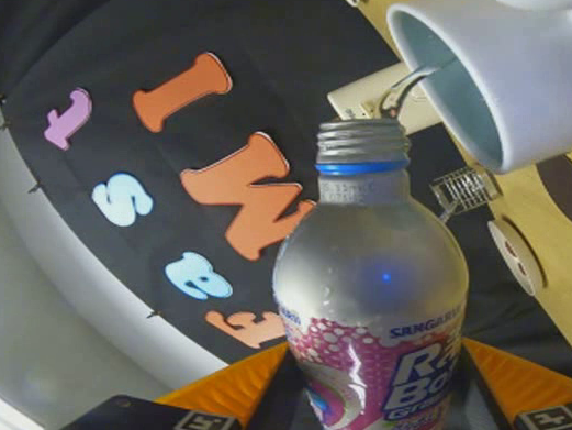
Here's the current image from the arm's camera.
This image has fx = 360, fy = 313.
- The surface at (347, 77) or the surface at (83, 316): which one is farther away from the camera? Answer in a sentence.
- Of the surface at (347, 77) and the surface at (83, 316), the one with the larger depth is the surface at (83, 316).
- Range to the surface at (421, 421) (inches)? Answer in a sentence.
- Measured from the camera, the surface at (421, 421) is 4.4in away.
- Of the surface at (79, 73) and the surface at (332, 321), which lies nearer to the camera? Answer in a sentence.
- Of the surface at (79, 73) and the surface at (332, 321), the camera is closer to the surface at (332, 321).
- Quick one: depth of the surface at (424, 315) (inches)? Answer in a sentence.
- From the lens, the surface at (424, 315) is about 3.7in away.
